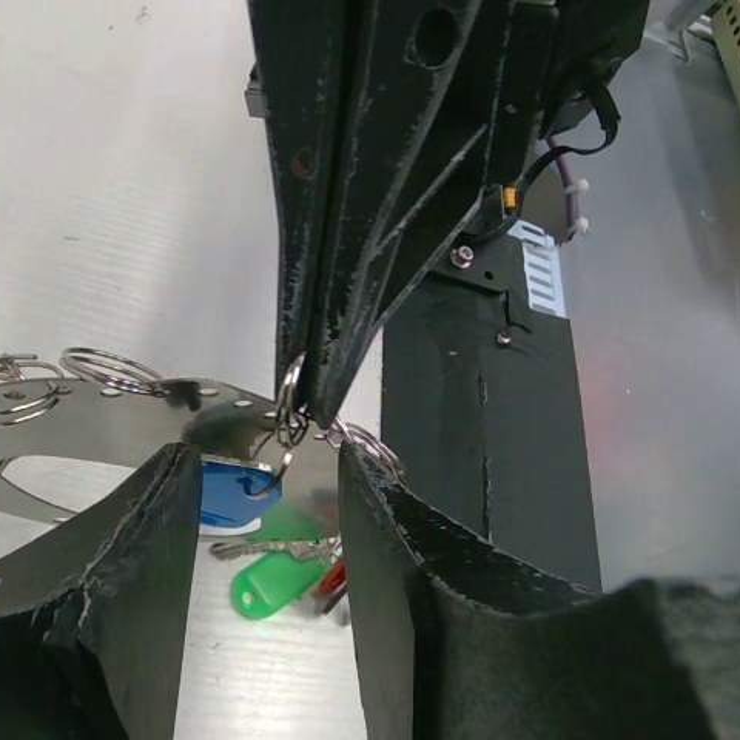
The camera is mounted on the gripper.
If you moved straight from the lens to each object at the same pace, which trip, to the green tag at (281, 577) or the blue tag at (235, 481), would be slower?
the green tag
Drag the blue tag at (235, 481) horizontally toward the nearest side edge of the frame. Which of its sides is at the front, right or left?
left
